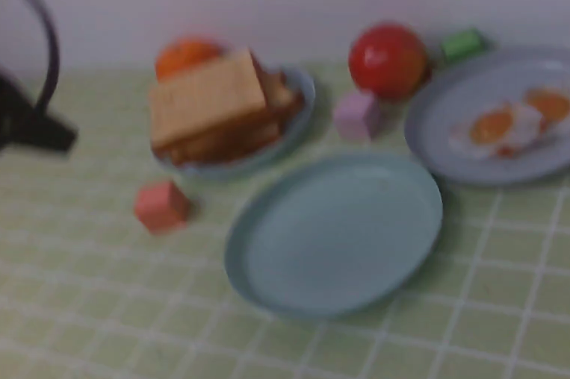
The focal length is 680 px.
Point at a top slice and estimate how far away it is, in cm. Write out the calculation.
Position in the image: (209, 97)
Edges: (151, 117), (260, 78)
Size in pixels = √((260 − 151)² + (117 − 78)²) = 116 px
Actual size ≈ 11.4 cm
Distance = focal length × actual size ÷ size in pixels = 680 × 11.4 ÷ 116 = 66.8 cm
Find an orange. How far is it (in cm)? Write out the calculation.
Position in the image: (189, 52)
Edges: (155, 66), (212, 42)
Size in pixels = √((212 − 155)² + (66 − 42)²) = 62 px
Actual size ≈ 7.1 cm
Distance = focal length × actual size ÷ size in pixels = 680 × 7.1 ÷ 62 = 77.9 cm
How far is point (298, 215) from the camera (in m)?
0.599
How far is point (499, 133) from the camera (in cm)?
57.5
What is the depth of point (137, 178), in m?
0.726
